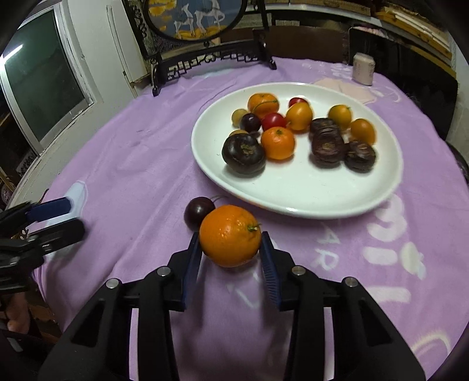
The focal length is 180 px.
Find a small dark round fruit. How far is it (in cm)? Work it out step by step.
Pixel: (199, 211)
Endpoints: (187, 225), (207, 198)
Apparent size = √((207 − 187)² + (225 − 198)²) = 34 px
Actual size ≈ 2.9 cm
Depth = focal length × actual size / apparent size = 180 × 2.9 / 34 = 15.4 cm
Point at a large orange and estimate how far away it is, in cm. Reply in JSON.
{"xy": [229, 236], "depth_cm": 10.1}
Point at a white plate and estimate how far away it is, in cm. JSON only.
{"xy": [293, 190], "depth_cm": 16.2}
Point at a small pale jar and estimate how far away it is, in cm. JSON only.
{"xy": [363, 69], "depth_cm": 29.7}
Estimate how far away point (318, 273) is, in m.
0.118
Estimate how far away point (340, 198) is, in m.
0.145
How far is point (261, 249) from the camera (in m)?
0.106
